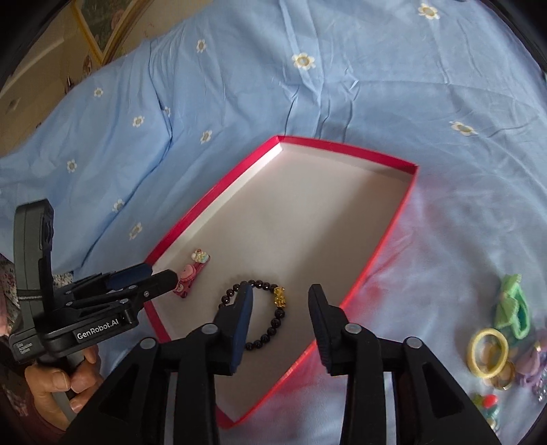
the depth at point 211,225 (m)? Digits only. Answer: 0.260
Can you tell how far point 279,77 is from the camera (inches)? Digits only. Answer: 14.2
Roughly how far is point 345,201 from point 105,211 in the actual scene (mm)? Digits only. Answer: 657
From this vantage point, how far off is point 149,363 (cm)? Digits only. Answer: 5.2
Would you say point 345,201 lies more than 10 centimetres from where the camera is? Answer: Yes.
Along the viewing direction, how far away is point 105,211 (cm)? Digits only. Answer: 48.0
